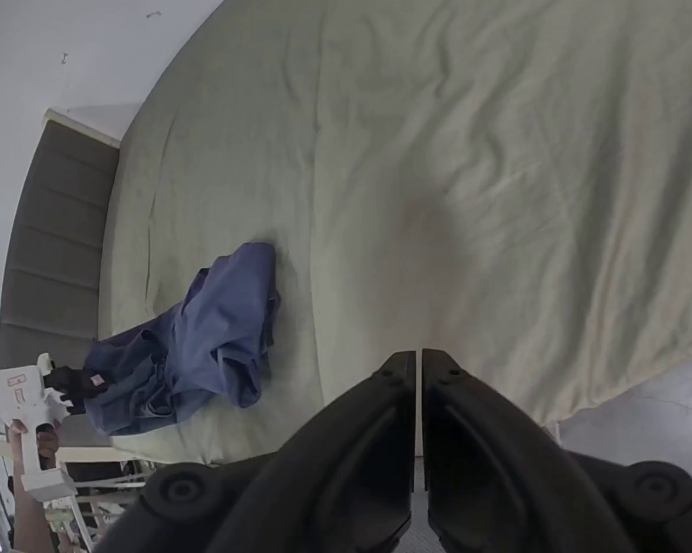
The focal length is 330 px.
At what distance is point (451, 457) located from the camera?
0.274 feet

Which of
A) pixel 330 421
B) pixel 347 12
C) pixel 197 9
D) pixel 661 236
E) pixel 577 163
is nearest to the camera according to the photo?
pixel 330 421

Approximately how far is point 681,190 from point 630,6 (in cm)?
18.9

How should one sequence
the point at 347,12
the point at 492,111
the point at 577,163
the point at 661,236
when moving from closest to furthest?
1. the point at 661,236
2. the point at 577,163
3. the point at 492,111
4. the point at 347,12

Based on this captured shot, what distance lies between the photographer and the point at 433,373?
93 millimetres

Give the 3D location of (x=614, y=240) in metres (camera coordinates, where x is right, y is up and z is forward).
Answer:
(0.171, 0.017, 0.166)

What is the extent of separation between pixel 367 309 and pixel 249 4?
0.780 m

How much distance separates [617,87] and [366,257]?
253 mm

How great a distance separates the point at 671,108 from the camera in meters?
0.137

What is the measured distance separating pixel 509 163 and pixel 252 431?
0.373 meters

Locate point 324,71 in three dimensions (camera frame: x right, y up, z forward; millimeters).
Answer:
(-36, 250, 361)

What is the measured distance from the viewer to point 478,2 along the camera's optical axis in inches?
9.59

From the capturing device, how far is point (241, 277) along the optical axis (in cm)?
33.7

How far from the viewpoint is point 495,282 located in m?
0.216

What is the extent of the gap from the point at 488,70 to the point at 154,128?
90.8 centimetres

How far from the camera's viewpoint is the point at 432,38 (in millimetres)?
272

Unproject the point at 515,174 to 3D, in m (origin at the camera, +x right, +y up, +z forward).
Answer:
(0.123, 0.073, 0.214)

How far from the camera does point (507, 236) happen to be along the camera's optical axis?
0.702 ft

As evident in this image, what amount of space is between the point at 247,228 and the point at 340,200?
146 millimetres

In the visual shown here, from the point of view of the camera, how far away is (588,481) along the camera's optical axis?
45mm

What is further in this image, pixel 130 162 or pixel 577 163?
pixel 130 162

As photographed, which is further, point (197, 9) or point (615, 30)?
point (197, 9)

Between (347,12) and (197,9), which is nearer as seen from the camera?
(347,12)
